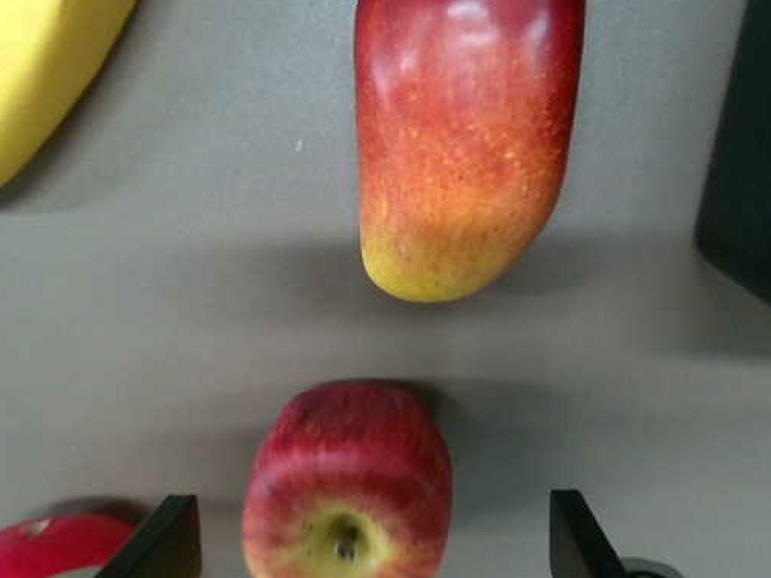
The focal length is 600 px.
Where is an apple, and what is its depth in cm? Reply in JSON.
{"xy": [347, 503], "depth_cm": 17.1}
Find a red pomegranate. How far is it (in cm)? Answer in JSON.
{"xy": [13, 558], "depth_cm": 19.7}
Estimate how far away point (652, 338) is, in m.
0.22
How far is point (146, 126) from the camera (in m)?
0.20
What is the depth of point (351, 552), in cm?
17.6
